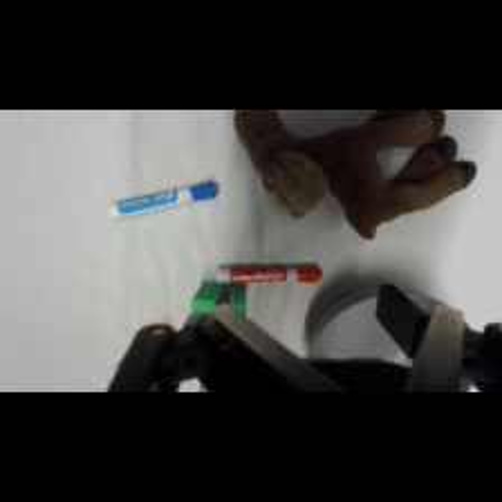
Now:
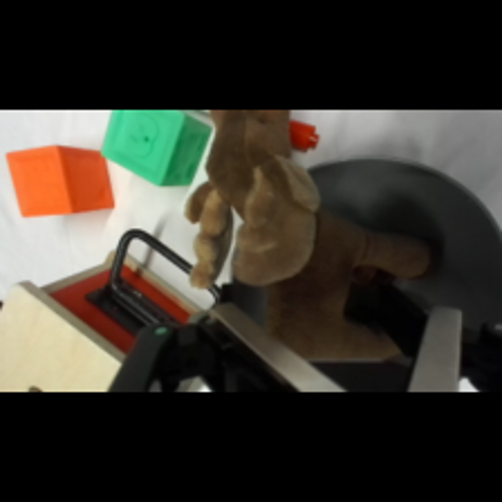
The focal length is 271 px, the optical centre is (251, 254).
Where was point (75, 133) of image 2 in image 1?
[142, 321]
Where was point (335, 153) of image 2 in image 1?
[332, 274]
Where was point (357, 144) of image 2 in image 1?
[343, 264]
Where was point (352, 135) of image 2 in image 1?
[339, 261]
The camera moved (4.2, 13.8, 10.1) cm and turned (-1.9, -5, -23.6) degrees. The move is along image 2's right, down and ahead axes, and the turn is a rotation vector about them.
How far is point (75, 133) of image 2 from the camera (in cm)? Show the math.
Same point in image 1: (142, 321)
Lens distortion: small
Without the rotation = (142, 321) rotated by (1.9, 5, 23.6) degrees = (153, 267)
Parallax in y = 267 − 133 = 134 px
Pixels from centre = 267 − 254 = 13 px
Depth = (focal length × move down − pixels from centre × move ahead) ÷ parallax = (271 × 13.8 − 13 × 10.1) ÷ 134 = (3739.8 − 131.3) ÷ 134 = 3608.5 ÷ 134 = 26.9 cm
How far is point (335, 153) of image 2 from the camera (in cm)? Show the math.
Same point in image 1: (332, 274)
Lens distortion: small
Without the rotation = (332, 274) rotated by (1.9, 5, 23.6) degrees = (344, 302)
Parallax in y = 302 − 153 = 149 px
Pixels from centre = 302 − 254 = 48 px
Depth = (focal length × move down − pixels from centre × move ahead) ÷ parallax = (271 × 13.8 − 48 × 10.1) ÷ 149 = (3739.8 − 484.8) ÷ 149 = 3255 ÷ 149 = 21.8 cm
